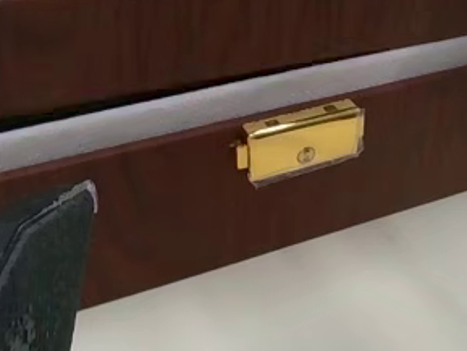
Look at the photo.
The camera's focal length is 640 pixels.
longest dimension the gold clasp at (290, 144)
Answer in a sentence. It's 1.4 in long.
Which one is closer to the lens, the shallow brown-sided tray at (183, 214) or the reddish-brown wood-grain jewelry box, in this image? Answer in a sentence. The reddish-brown wood-grain jewelry box is closer.
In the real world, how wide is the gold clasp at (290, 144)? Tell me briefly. Somewhere near 0.6 in.
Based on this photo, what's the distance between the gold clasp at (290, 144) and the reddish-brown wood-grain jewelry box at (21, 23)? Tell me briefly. About 2.8 in apart.
